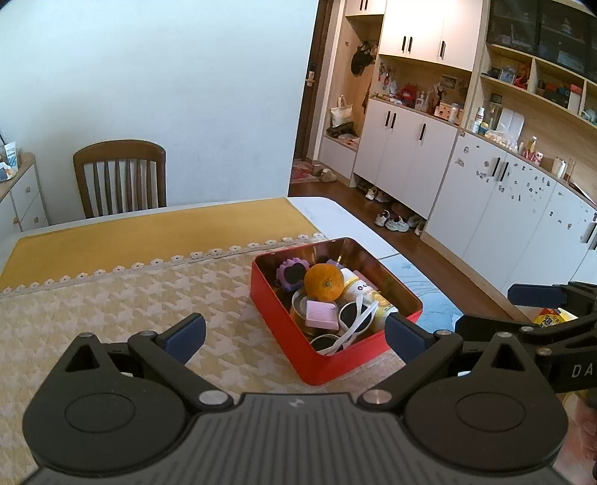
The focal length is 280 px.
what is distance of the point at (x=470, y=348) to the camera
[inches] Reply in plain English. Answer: The point at (x=470, y=348) is at a depth of 3.3in.
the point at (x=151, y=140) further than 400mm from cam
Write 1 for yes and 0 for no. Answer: 1
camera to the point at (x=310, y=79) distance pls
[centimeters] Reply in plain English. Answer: Seen from the camera, the point at (x=310, y=79) lies at a depth of 270.9cm.
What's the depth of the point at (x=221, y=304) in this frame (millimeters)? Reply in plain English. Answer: The z-distance from the camera to the point at (x=221, y=304) is 383mm.
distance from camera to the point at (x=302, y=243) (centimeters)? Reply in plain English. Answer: Relative to the camera, the point at (x=302, y=243) sits at a depth of 53.8cm.
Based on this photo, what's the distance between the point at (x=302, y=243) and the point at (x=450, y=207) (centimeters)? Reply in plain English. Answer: In the real scene, the point at (x=302, y=243) and the point at (x=450, y=207) are separated by 177.7cm, point to point.
